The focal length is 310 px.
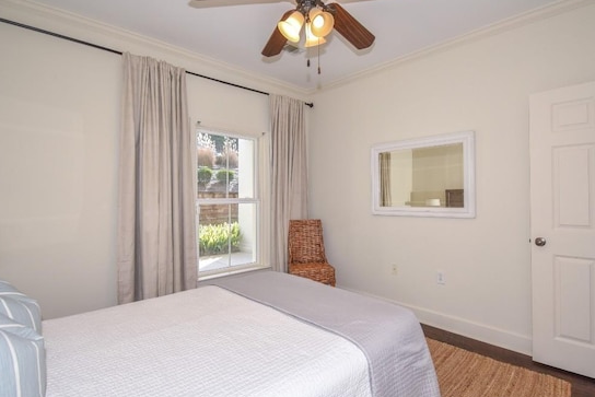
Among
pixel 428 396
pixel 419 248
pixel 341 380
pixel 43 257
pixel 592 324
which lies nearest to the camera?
pixel 341 380

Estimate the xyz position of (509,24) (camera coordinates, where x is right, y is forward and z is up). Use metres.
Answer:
(1.69, 2.44, 1.39)

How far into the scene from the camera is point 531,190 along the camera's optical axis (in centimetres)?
227

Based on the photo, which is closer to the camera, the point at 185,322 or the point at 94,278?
the point at 185,322

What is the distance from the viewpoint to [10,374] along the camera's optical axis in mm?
870

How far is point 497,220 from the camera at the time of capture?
2.54 meters

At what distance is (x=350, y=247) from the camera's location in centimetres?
370

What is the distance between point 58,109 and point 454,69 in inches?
129

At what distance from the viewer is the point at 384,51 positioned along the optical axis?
9.90 feet

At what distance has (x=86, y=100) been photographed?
2618 millimetres

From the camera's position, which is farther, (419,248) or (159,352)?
(419,248)

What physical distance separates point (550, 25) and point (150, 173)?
11.1 feet

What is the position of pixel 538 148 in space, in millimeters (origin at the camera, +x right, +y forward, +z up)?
(1789, 2225, 372)

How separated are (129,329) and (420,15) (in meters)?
2.85

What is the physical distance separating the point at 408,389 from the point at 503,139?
215cm

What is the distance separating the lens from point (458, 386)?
77.0 inches

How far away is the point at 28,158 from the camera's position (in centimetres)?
238

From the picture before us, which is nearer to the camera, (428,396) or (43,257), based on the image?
(428,396)

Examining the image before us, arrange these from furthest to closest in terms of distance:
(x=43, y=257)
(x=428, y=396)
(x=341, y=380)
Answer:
1. (x=43, y=257)
2. (x=428, y=396)
3. (x=341, y=380)

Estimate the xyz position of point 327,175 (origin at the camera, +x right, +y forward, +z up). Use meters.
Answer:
(0.39, 3.97, 0.29)

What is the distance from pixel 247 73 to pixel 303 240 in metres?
2.00

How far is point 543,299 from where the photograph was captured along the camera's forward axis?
221cm

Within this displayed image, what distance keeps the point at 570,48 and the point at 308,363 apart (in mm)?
2797
